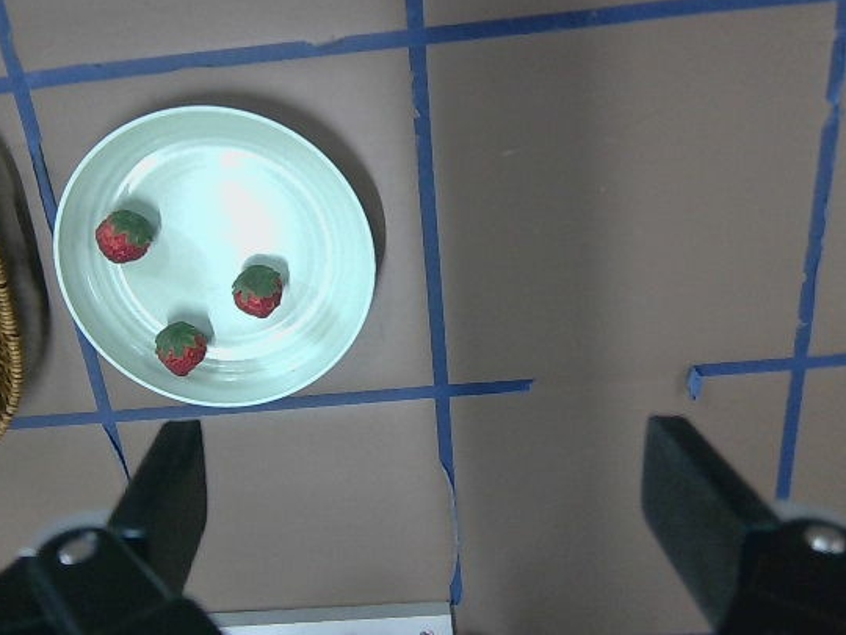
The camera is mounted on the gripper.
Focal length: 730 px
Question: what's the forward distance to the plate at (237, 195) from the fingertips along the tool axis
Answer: approx. 29.9 centimetres

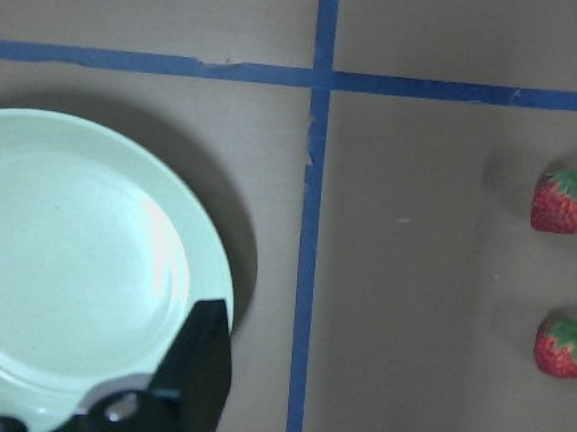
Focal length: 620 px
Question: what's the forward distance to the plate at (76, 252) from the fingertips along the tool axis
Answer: approx. 17.0 centimetres

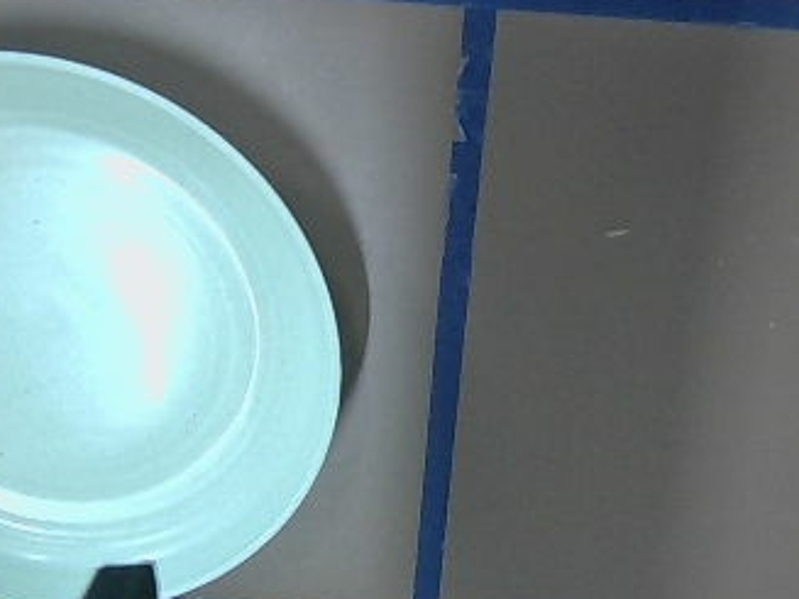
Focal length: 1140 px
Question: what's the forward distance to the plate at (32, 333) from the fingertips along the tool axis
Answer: approx. 22.1 centimetres

